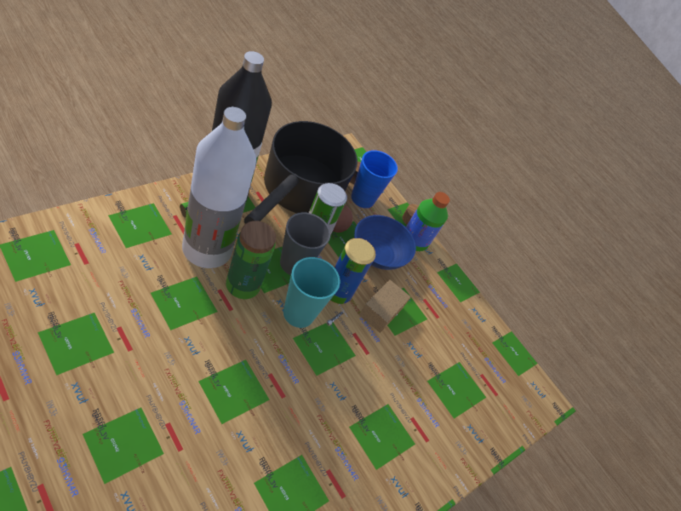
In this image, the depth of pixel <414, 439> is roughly 37.5 inches.
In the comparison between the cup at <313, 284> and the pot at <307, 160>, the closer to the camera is the cup.
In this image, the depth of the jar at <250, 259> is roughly 36.1 inches.
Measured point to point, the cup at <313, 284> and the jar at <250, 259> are 5.4 inches apart.
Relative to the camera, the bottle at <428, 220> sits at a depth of 44.5 inches.
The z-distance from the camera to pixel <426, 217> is 44.5 inches.
